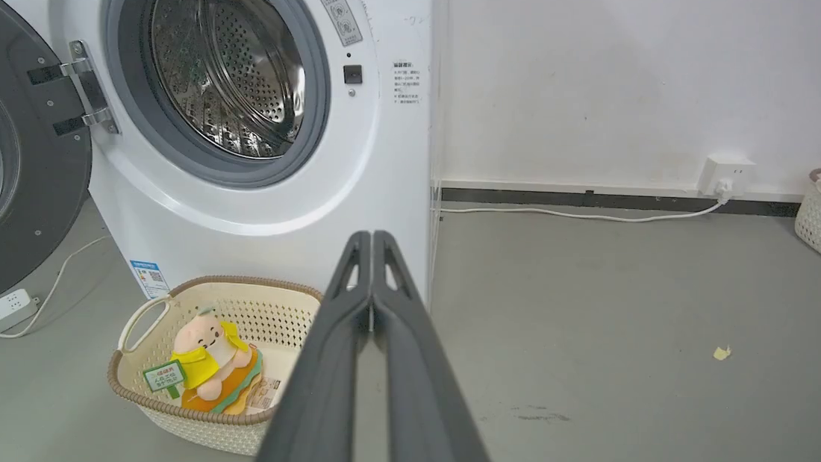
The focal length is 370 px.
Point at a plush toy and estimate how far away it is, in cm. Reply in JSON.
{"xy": [219, 360], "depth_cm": 55.0}
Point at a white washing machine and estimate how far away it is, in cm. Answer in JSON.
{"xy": [206, 110], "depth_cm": 69.1}
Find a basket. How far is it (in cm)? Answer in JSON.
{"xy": [269, 307], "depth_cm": 65.3}
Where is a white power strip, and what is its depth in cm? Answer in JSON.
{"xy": [14, 312], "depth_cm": 81.3}
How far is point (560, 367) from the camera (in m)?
0.617
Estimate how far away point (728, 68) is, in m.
0.757
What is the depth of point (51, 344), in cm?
75.5
